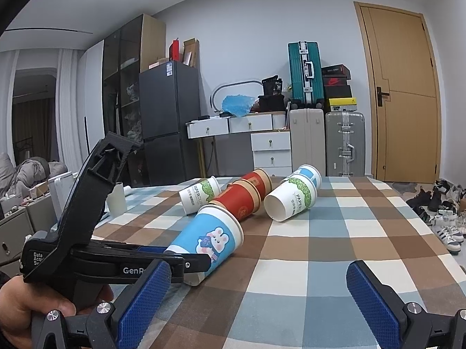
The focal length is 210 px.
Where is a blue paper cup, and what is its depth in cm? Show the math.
Pixel: (214, 233)
Edge pixels: (187, 225), (221, 262)
Size in pixels = sqrt((221 - 187)**2 + (262 - 225)**2) = 50 px
Real size ~ 6.0 cm
Depth = focal length * real size / size in pixels = 210 * 6.0 / 50 = 25.2 cm
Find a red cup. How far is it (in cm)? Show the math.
Pixel: (240, 197)
Edge pixels: (226, 188), (250, 214)
Size in pixels = sqrt((250 - 226)**2 + (214 - 188)**2) = 35 px
Real size ~ 6.3 cm
Depth = focal length * real size / size in pixels = 210 * 6.3 / 35 = 37.8 cm
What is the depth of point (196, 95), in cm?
217.7
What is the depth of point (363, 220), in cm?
35.3
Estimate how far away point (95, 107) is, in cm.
206.6
